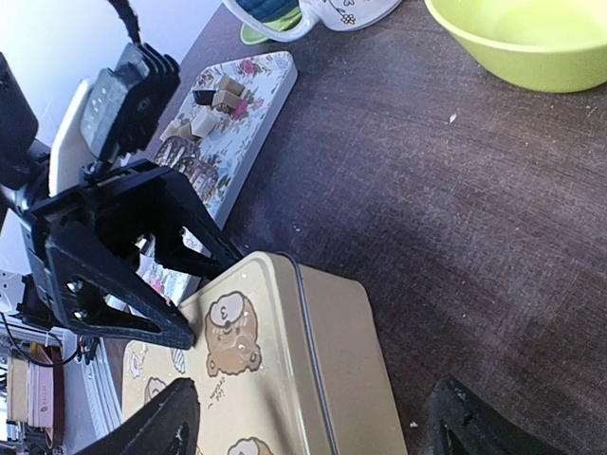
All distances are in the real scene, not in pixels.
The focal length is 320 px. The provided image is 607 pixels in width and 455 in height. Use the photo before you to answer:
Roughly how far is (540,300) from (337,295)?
0.085 m

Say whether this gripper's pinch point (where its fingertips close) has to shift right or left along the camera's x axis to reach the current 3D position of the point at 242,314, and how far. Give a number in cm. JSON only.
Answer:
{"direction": "left", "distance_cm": 2.7}

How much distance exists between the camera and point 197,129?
1.030ft

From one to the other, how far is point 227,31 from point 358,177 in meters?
0.408

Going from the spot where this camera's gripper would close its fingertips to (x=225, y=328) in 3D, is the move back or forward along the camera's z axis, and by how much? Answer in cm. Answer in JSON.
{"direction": "forward", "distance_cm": 3.2}

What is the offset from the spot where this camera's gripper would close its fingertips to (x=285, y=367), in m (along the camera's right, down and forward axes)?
(-0.009, -0.009, 0.005)

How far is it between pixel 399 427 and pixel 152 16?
0.751 meters

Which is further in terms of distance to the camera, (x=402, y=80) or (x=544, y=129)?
(x=402, y=80)

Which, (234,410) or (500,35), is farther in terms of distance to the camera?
(500,35)

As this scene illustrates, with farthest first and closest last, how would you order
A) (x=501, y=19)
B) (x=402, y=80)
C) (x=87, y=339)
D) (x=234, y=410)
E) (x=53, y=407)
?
(x=53, y=407) > (x=87, y=339) > (x=402, y=80) > (x=501, y=19) > (x=234, y=410)

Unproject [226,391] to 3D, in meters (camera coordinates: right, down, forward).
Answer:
(-0.033, 0.067, 0.115)

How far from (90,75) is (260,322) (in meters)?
0.659

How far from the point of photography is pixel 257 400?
10.2 cm

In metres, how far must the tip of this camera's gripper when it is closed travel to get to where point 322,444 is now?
0.017

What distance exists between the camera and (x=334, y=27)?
226 mm

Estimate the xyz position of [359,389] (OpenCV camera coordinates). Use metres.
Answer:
(0.020, 0.063, 0.113)

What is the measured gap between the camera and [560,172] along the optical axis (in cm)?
10.9

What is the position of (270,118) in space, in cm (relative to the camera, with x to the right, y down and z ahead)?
(-3.0, -8.6, 24.9)

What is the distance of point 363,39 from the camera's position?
8.53 inches

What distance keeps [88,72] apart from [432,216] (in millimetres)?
677

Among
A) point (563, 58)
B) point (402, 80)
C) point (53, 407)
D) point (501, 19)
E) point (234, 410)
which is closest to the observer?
point (563, 58)

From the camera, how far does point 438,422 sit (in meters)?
0.083

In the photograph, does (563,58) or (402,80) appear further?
(402,80)

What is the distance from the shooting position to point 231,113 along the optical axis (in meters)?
0.307

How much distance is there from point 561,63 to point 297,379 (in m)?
0.143

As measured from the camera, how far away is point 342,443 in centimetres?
9.3

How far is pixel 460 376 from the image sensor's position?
114 millimetres
